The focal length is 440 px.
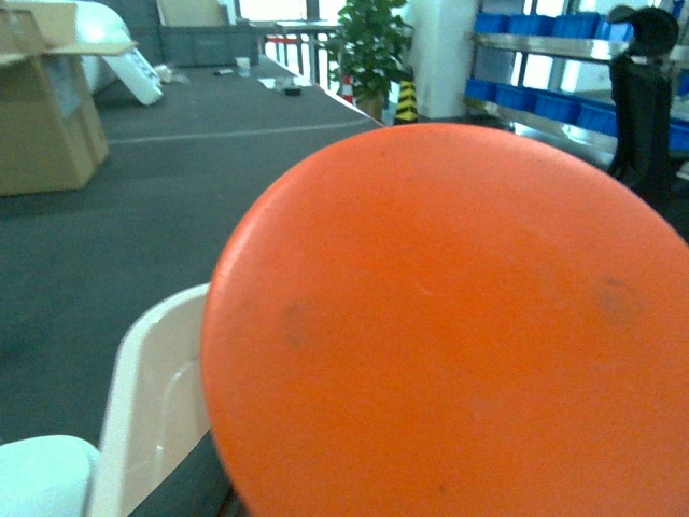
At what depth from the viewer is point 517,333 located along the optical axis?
0.206ft

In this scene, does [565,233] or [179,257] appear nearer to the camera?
[565,233]

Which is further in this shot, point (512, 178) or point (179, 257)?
point (179, 257)

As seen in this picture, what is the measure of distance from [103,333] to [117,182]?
535 millimetres

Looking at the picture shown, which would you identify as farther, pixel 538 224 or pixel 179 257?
pixel 179 257

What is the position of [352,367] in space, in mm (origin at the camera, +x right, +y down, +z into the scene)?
(0, 14, 61)

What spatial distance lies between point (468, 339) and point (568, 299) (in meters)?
0.016

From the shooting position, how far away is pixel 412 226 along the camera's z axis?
0.224 feet

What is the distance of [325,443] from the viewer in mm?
57

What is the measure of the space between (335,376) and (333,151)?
0.129ft

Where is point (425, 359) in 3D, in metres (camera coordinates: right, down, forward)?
(0.010, 0.013, 0.061)

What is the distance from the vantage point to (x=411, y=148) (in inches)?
2.92

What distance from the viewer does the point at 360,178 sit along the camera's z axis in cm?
7.2

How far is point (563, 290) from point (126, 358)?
252 mm

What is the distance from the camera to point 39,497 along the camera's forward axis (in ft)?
1.065

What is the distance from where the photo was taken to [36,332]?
1.676 ft

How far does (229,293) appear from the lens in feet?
0.211
